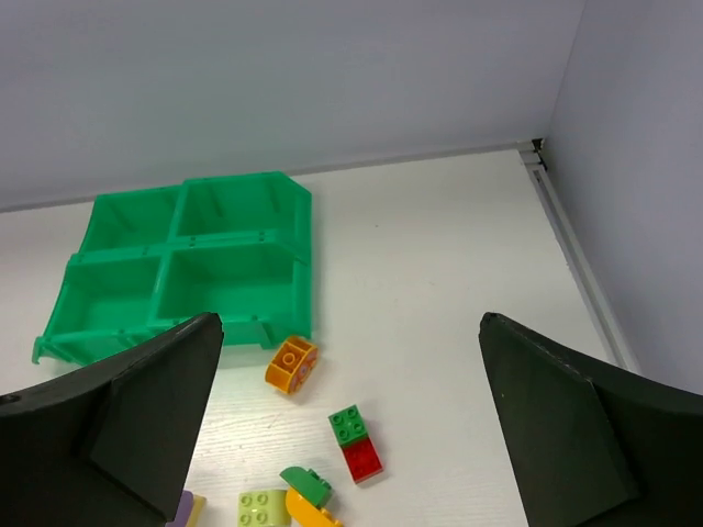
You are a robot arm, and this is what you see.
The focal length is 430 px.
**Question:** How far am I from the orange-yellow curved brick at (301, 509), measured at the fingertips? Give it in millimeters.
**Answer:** 330 mm

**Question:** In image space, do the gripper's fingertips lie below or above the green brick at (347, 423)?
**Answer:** above

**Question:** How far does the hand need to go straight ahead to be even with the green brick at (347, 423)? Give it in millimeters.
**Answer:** 81 mm

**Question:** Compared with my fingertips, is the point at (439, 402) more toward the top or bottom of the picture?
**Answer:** bottom

